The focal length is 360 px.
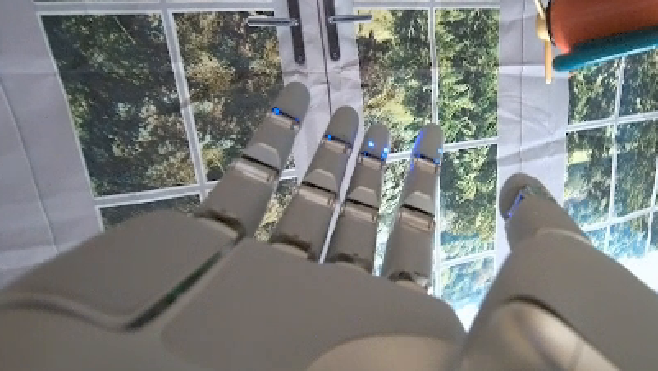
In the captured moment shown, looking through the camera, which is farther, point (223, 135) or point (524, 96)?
point (524, 96)

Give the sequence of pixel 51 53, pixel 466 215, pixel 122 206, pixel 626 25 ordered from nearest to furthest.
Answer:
pixel 626 25 < pixel 51 53 < pixel 122 206 < pixel 466 215

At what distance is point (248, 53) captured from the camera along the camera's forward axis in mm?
476

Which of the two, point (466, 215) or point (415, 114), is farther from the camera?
point (466, 215)

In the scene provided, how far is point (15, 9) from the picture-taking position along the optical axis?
17.23 inches

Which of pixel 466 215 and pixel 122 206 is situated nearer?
pixel 122 206

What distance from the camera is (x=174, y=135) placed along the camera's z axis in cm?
49.2

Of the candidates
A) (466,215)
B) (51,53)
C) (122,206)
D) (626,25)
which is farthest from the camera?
(466,215)

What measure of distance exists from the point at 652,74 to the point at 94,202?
0.918 m

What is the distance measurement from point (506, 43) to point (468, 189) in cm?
22.5

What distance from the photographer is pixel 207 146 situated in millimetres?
500

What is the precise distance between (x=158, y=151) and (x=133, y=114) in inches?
1.83

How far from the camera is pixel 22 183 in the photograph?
48.7cm

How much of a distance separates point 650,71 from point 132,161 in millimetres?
860

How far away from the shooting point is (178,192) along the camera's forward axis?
0.512 meters

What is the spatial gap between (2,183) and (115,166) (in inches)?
4.17

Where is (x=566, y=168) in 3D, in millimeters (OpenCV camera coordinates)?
(446, -30, 608)

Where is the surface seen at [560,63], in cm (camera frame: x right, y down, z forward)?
(22.3, -11.0, 31.3)

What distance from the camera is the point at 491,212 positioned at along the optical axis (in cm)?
60.5

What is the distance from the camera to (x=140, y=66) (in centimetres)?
46.6

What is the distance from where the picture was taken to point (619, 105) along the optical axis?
59.1cm

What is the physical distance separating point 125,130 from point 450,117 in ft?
1.400

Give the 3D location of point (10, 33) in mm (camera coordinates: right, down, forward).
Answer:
(-313, -144, 443)
